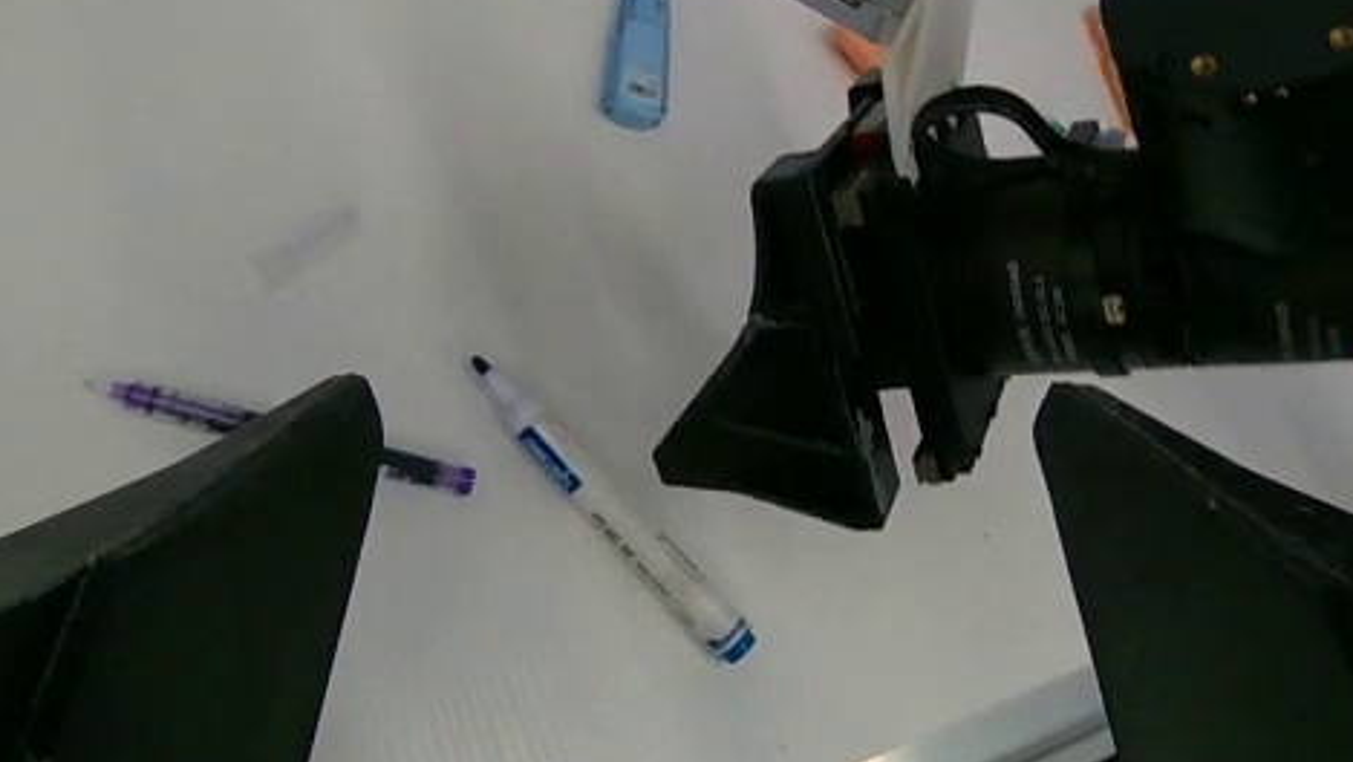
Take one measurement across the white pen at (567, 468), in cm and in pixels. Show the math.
Actual size ≈ 13.8 cm
Edges: (471, 367), (743, 654)
Size in pixels = √((743 − 471)² + (654 − 367)²) = 395 px
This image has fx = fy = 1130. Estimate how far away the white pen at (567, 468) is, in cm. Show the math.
Distance from the camera = focal length × actual size / size in pixels = 1130 × 13.8 / 395 = 39.5 cm
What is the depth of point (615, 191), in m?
0.459
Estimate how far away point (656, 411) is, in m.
0.423
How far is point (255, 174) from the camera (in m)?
0.399
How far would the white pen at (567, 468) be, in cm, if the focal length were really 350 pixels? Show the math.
Distance from the camera = focal length × actual size / size in pixels = 350 × 13.8 / 395 = 12.2 cm
